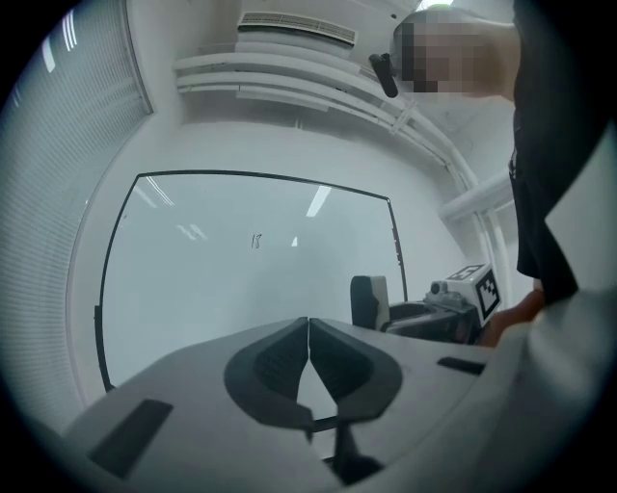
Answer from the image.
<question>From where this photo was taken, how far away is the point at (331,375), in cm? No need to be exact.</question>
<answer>7</answer>
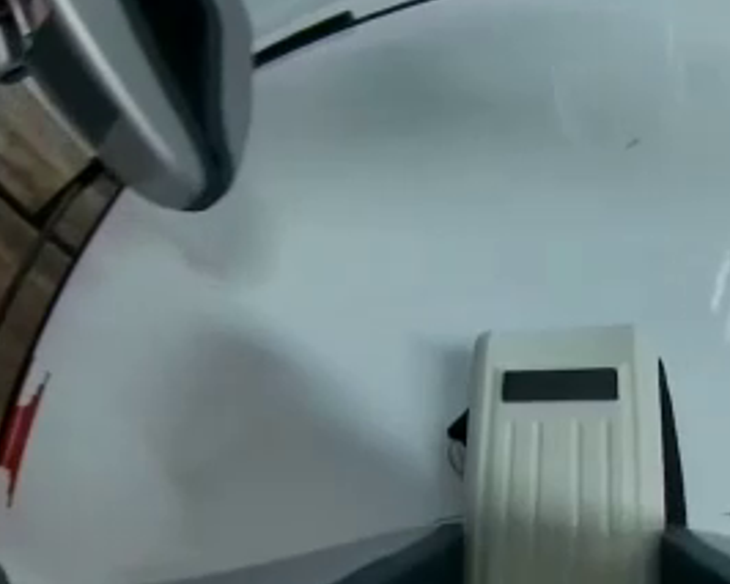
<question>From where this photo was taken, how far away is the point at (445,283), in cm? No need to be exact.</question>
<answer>19</answer>
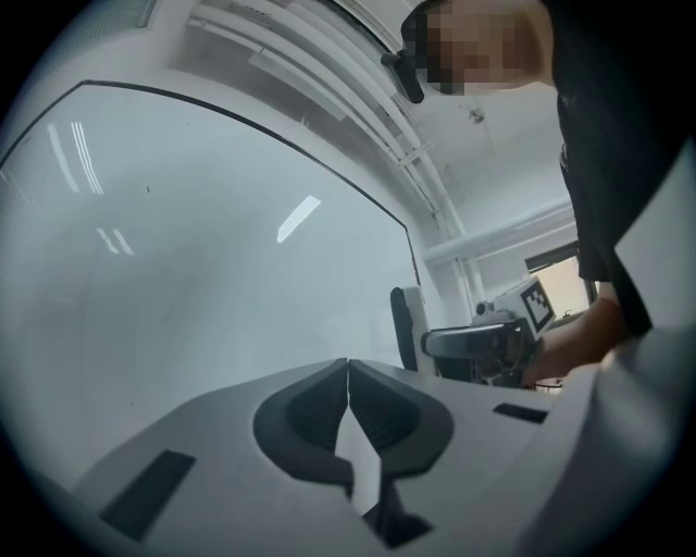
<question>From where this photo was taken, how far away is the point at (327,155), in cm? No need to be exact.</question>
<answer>107</answer>
